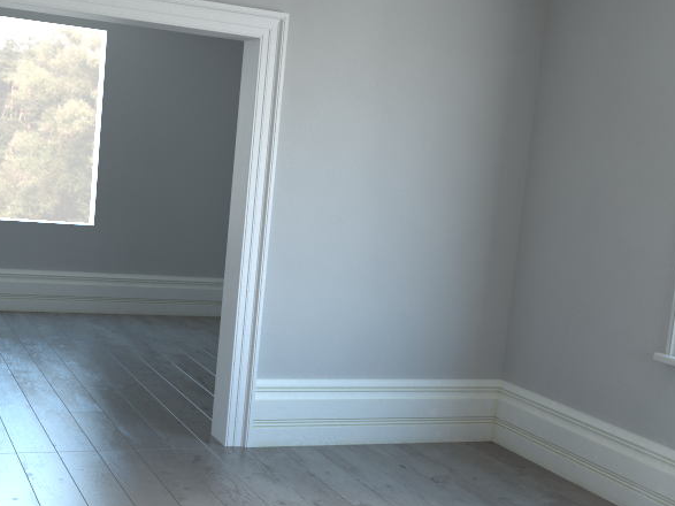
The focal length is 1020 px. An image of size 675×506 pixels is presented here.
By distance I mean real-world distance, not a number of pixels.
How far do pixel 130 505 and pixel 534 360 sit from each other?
246 cm

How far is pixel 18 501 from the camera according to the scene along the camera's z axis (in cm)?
410

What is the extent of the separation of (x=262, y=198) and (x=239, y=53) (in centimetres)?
438

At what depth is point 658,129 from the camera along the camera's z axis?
192 inches

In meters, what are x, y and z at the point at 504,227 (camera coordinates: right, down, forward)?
(0.93, -0.14, 5.78)

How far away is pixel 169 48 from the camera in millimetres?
8925

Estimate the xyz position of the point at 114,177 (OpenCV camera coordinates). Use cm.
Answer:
(-195, -66, 885)

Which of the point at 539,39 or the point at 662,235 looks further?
the point at 539,39

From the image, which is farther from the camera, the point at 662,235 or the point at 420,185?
the point at 420,185

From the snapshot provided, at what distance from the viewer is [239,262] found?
5.13 meters

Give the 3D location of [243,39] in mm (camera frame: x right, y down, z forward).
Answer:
(-476, -1073, 5165)

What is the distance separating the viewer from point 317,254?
17.4ft

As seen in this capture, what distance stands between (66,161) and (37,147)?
335mm

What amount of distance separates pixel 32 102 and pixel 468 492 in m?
7.54

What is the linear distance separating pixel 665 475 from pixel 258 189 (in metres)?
2.35

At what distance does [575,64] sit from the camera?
5464mm

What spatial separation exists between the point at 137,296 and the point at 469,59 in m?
4.49

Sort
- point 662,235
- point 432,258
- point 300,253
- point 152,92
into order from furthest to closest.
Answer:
point 152,92, point 432,258, point 300,253, point 662,235

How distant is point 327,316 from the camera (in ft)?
17.7

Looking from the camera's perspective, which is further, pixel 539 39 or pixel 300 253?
pixel 539 39

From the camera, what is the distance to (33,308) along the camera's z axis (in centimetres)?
864

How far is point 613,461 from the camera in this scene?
4953 millimetres

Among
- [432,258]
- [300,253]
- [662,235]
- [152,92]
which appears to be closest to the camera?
[662,235]
